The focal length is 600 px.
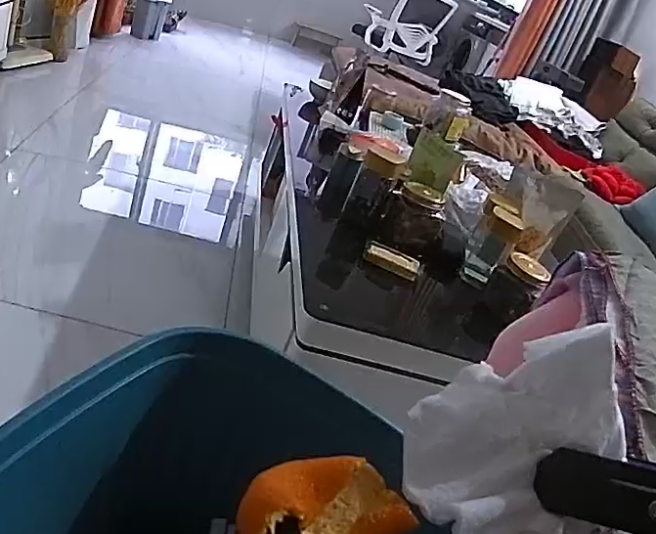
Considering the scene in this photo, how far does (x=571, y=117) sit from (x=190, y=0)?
2.780 meters

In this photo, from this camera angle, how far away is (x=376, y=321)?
839 mm

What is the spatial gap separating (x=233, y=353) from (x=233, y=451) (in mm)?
48

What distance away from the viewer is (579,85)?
317.8cm

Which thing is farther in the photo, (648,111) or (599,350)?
(648,111)

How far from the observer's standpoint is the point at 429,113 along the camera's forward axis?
1.775 meters

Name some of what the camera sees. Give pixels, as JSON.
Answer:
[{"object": "teal bin", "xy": [22, 517]}]

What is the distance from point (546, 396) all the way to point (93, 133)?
209.0 centimetres

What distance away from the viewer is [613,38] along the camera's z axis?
3259mm

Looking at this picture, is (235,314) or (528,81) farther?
(528,81)

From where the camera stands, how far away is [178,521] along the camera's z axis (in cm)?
28.2

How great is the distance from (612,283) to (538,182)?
0.782 metres

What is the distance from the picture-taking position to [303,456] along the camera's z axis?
0.262 m

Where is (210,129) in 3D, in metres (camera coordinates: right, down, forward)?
(-0.452, -0.559, 2.340)

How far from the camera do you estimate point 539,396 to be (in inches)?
5.89

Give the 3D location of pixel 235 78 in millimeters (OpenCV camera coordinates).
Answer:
(-464, -1013, 3075)

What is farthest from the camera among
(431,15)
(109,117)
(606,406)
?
(431,15)

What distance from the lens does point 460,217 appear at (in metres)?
1.055
